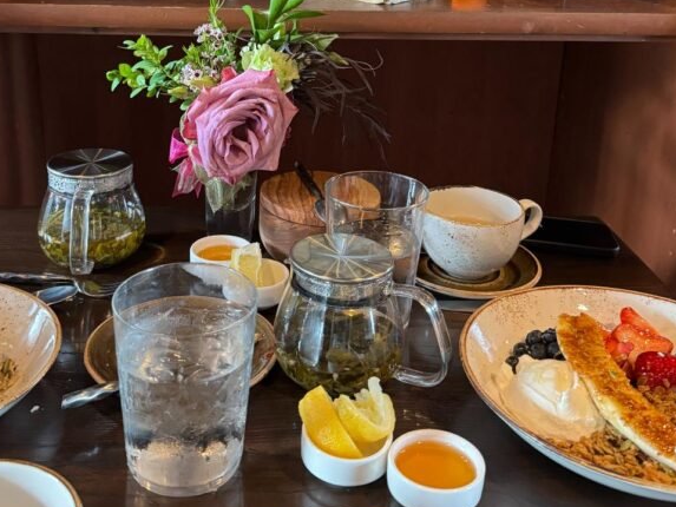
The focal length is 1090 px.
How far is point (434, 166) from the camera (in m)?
1.402
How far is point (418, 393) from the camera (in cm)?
76.4
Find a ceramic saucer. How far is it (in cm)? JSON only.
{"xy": [106, 353], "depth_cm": 78.6}
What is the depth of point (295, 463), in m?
0.696
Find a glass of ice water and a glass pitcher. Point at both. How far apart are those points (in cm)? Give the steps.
Glass of ice water: pixel (185, 374), depth ≈ 69.0 cm
Glass pitcher: pixel (350, 317), depth ≈ 73.8 cm
Offset in the image plane ≈ 11.1 cm
Depth offset = 73.8 − 69.0 = 4.8 cm
Total distance = √(offset in the image plane² + depth offset²) = √(11.1² + 4.8²) = 12.1 cm
